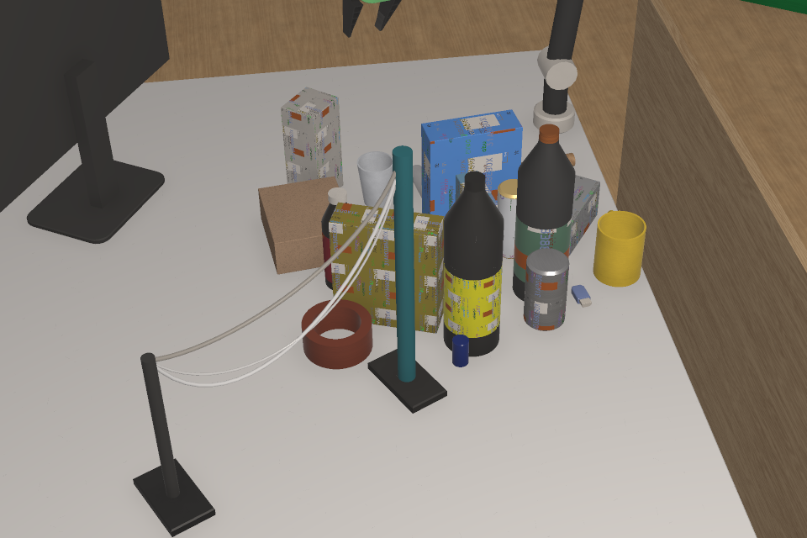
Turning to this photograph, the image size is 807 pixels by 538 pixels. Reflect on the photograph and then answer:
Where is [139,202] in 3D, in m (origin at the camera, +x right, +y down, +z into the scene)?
(-0.471, -0.119, 2.390)

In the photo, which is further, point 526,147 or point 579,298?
point 526,147

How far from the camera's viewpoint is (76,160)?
2.511 metres

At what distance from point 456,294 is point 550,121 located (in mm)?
640

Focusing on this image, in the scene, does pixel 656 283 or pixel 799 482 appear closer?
pixel 799 482

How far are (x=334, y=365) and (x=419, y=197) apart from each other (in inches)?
18.07

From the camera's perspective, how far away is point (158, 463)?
1922 millimetres

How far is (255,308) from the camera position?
7.144 ft

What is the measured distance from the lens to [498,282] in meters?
2.015

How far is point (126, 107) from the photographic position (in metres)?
2.649

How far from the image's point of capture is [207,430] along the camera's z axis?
1.970 metres

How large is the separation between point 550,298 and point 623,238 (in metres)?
0.231

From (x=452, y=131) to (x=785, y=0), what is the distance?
2.484m

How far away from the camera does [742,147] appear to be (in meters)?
2.273

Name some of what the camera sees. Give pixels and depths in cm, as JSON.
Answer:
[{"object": "bottle", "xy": [473, 267], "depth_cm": 196.8}]

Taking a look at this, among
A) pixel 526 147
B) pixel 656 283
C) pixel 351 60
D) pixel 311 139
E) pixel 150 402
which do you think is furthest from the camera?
pixel 351 60

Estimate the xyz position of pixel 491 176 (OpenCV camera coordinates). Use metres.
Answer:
(0.148, -0.155, 2.254)

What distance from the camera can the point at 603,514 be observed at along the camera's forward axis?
183.8 cm
